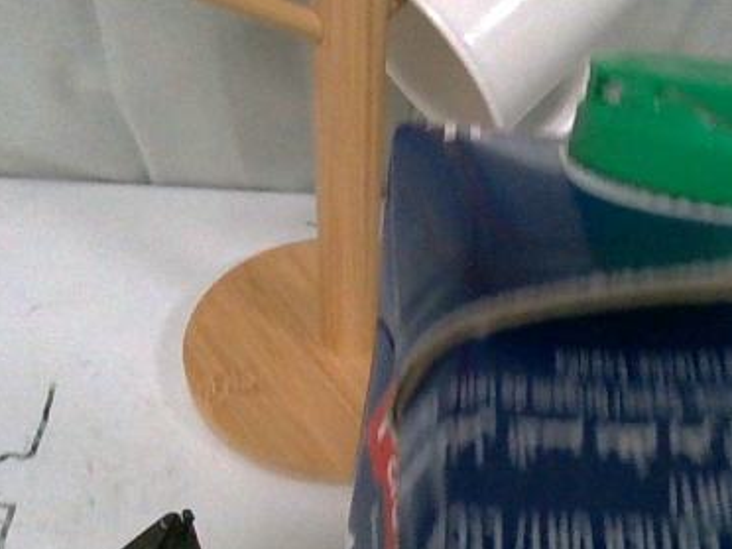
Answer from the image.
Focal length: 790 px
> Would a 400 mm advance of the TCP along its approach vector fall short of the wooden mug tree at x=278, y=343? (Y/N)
N
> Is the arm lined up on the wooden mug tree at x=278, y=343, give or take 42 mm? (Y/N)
N
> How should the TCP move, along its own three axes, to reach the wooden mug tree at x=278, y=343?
68 mm left / 78 mm down / 188 mm forward
